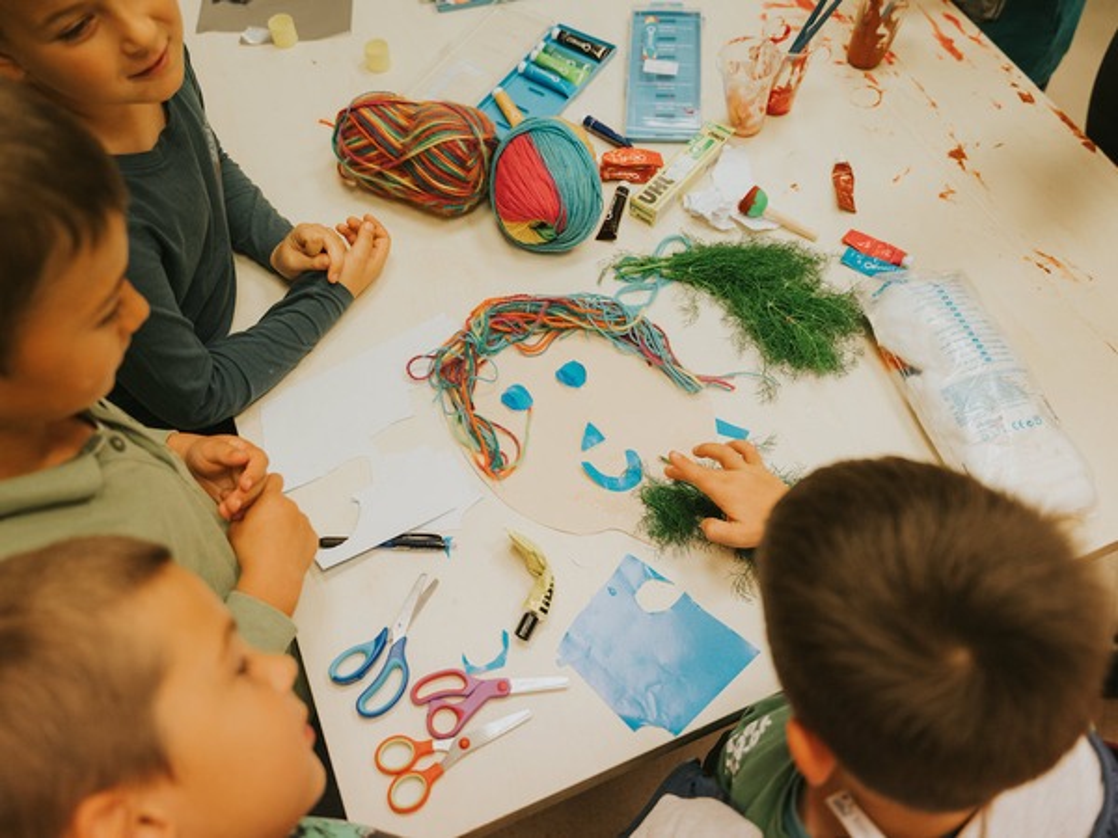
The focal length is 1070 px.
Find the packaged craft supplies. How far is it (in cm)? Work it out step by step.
Location: (973, 390)
Opposite edges: (880, 274), (1074, 513)
Apparent span = √((1074 - 880)² + (513 - 274)²) = 308 px
Actual span ≈ 24.5 cm
Depth = focal length × actual span / apparent span = 1070 × 24.5 / 308 = 85.1 cm
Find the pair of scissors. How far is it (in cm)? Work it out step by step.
Location: (425, 777)
Opposite edges: (388, 786), (530, 710)
Apparent span = √((530 - 388)² + (786 - 710)²) = 161 px
Actual span ≈ 11.1 cm
Depth = focal length × actual span / apparent span = 1070 × 11.1 / 161 = 73.8 cm
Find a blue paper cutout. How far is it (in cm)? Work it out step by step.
Location: (653, 652)
Opposite edges: (574, 619), (727, 684)
Apparent span = √((727 - 574)² + (684 - 619)²) = 166 px
Actual span ≈ 12.0 cm
Depth = focal length × actual span / apparent span = 1070 × 12.0 / 166 = 77.3 cm
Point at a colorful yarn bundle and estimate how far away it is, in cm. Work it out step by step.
Location: (535, 339)
Opposite edges: (412, 377), (654, 324)
Apparent span = √((654 - 412)² + (377 - 324)²) = 248 px
Actual span ≈ 21.3 cm
Depth = focal length × actual span / apparent span = 1070 × 21.3 / 248 = 91.9 cm
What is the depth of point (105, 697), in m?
0.55
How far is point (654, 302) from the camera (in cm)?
94.6
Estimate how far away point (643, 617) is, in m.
0.79
